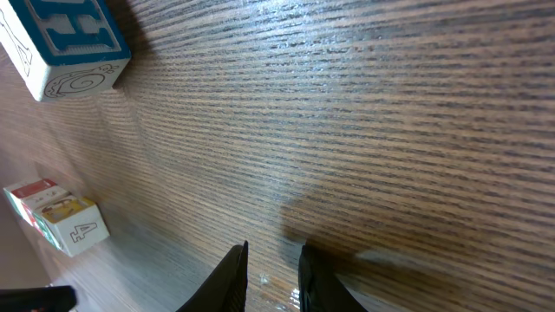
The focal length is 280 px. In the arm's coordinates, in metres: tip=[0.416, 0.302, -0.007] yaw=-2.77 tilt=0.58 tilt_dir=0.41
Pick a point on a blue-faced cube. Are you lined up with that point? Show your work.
Blue-faced cube: at (66, 48)
Going straight down, the gripper lands at: (286, 244)
Error right in the picture: about -0.076 m
Error up in the picture: about 0.065 m
Picture right, in the arm's axes = (cos(yaw), sin(yaw)) = (cos(-2.77), sin(-2.77)) = (-0.932, -0.363)
Picture up, in the arm's axes = (-sin(yaw), cos(yaw)) = (0.363, -0.932)
Move = error right * picture right + error up * picture up = -0.076 * (-0.932, -0.363) + 0.065 * (0.363, -0.932) = (0.094, -0.033) m
New position = tip + move = (0.416, 0.302) + (0.094, -0.033) = (0.510, 0.269) m
Length of the move = sqrt(0.094^2 + (-0.033)^2) = 0.100 m
Lined up (within 0.02 m)? 0.100 >= 0.02, so no
